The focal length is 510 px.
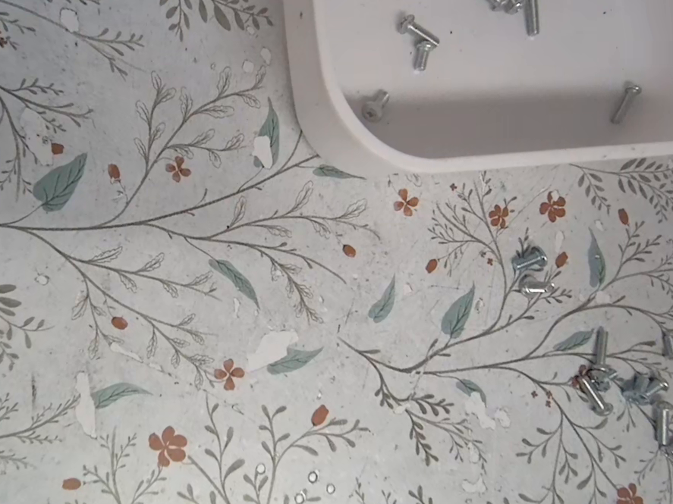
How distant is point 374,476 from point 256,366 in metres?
0.087

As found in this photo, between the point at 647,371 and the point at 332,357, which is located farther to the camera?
the point at 647,371

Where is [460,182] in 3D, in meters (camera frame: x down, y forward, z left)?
(-0.036, 0.318, -0.065)

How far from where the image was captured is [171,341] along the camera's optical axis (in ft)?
0.813

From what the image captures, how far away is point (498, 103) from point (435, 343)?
133mm

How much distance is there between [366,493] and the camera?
285 millimetres

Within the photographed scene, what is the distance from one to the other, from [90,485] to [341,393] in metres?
0.138

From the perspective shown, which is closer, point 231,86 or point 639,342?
point 231,86

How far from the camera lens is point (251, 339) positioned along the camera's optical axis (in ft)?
0.868

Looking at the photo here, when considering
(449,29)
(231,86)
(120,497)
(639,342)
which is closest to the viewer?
(120,497)

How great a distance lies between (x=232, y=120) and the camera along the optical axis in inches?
10.55

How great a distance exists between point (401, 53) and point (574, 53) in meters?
0.107

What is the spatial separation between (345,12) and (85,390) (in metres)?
0.234

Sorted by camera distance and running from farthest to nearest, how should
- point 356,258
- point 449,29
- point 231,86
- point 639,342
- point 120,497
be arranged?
point 639,342 → point 449,29 → point 356,258 → point 231,86 → point 120,497

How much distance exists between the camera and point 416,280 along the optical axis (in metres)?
0.303

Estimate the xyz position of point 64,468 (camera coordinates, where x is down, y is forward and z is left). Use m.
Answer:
(0.100, 0.222, 0.131)

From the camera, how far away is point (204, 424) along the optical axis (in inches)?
9.92

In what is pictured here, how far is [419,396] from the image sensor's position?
0.301m

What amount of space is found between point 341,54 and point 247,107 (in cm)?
5.9

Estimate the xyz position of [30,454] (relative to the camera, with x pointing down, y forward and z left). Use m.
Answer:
(0.092, 0.216, 0.146)

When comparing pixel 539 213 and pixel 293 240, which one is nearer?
pixel 293 240

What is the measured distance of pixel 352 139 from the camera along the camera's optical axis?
8.88 inches

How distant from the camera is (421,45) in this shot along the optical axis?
0.306 metres
